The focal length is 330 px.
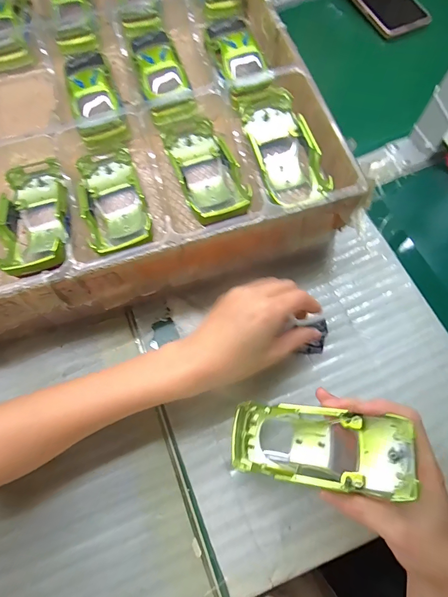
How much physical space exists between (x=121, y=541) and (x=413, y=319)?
0.330 m

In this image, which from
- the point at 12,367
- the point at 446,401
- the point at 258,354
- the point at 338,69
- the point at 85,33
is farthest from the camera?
the point at 338,69

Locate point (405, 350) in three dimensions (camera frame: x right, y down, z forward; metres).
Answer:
(0.172, 0.049, 0.311)

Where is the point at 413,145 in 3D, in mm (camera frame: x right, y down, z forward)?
(228, -184, 393)

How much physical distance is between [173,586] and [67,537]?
3.88 inches

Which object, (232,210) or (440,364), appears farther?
(440,364)

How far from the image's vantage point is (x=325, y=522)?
0.881 ft

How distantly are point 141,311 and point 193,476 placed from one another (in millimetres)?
164

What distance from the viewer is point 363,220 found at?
0.360m

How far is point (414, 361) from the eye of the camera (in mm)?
307

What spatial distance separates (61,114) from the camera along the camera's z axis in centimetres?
34.2

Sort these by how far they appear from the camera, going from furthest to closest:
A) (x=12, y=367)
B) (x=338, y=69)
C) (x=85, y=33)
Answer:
(x=338, y=69)
(x=85, y=33)
(x=12, y=367)

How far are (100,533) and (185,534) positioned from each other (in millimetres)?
74

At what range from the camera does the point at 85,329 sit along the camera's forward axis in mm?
335

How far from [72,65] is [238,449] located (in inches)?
16.82

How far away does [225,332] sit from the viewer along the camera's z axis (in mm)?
252

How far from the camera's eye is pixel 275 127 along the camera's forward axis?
0.328 m

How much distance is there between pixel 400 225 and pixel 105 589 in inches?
19.78

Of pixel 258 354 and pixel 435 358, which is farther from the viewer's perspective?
pixel 435 358

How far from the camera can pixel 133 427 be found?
0.309 m

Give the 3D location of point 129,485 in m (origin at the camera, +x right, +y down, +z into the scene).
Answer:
(-0.084, 0.166, 0.291)

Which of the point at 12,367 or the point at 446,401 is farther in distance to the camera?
the point at 12,367

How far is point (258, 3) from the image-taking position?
0.360 m
